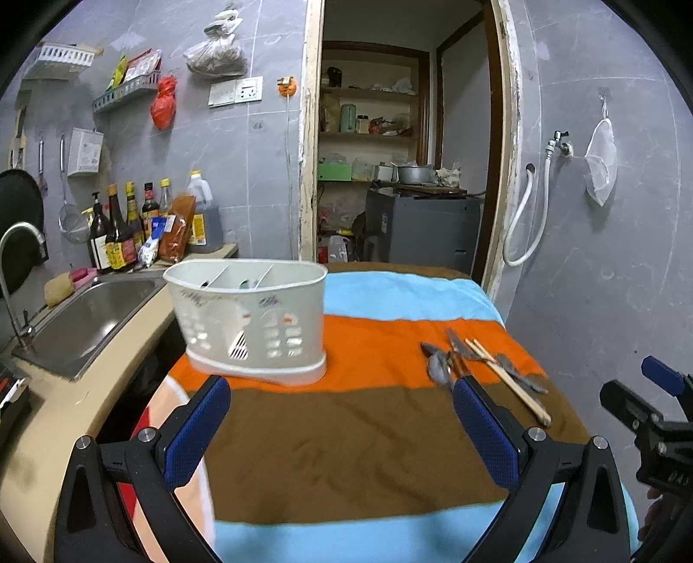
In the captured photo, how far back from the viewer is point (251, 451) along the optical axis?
0.21 metres

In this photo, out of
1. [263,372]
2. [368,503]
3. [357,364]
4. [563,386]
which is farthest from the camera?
[563,386]

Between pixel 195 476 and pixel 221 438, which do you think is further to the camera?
pixel 221 438

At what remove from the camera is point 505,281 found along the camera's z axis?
924mm

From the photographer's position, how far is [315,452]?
0.715 ft

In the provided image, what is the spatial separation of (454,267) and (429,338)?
1.06m

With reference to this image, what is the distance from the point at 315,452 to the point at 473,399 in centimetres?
18.0

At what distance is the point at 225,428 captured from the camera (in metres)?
0.23

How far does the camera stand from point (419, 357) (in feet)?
1.14

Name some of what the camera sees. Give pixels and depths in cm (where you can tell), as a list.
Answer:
- sink [87, 321]
- striped cloth [347, 442]: 22.8 cm

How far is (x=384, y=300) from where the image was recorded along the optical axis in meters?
0.47

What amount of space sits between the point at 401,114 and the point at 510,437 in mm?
2314

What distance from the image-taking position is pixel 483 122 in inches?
40.38

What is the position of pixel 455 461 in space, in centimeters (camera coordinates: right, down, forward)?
(10.6, 14.9, 20.2)

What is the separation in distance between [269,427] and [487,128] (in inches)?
59.24

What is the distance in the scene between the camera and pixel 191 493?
160 millimetres

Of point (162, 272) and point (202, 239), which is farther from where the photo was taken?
point (202, 239)

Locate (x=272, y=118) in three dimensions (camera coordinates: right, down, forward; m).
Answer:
(-0.208, -0.542, 0.635)
